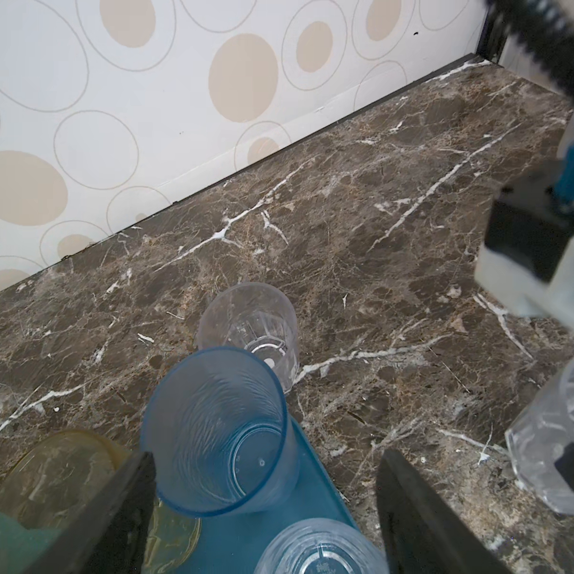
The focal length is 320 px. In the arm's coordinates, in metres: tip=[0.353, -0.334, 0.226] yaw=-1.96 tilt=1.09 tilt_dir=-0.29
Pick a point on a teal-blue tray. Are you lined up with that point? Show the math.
Teal-blue tray: at (237, 536)
Where the gripper would land if it went straight down: (309, 510)
Offset right in the image: about -0.060 m
Offset up in the image: about -0.016 m
Image right, in the arm's axes = (cos(yaw), sin(yaw)) = (cos(-1.96), sin(-1.96)) = (-0.379, -0.925)
Image up, in the arm's axes = (-sin(yaw), cos(yaw)) = (0.925, -0.379)
Move = offset right * image right + offset up * image up = -0.060 * (-0.379, -0.925) + (-0.016) * (0.925, -0.379) = (0.008, 0.062) m
Target = tip + move = (0.353, -0.334) + (0.008, 0.062) = (0.361, -0.272) m
Distance to move = sqrt(0.008^2 + 0.062^2) = 0.063 m
Lined up (within 0.02 m)? 0.063 >= 0.02, so no
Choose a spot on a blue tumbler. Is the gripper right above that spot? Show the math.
Blue tumbler: at (234, 481)
Where the gripper would land if it went straight down: (309, 510)
Offset right in the image: about -0.064 m
Offset up in the image: about 0.021 m
Image right, in the arm's axes = (cos(yaw), sin(yaw)) = (cos(-1.96), sin(-1.96)) = (-0.379, -0.925)
Image up, in the arm's axes = (-sin(yaw), cos(yaw)) = (0.925, -0.379)
Move = offset right * image right + offset up * image up = -0.064 * (-0.379, -0.925) + 0.021 * (0.925, -0.379) = (0.044, 0.051) m
Target = tip + move = (0.353, -0.334) + (0.044, 0.051) = (0.397, -0.283) m
Distance to move = sqrt(0.044^2 + 0.051^2) = 0.067 m
Lined up (within 0.02 m)? 0.067 >= 0.02, so no
